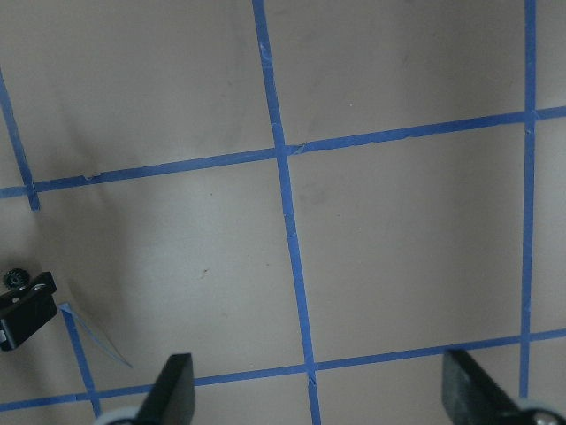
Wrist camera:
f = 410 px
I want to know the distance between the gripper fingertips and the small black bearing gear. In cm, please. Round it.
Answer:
about 38 centimetres
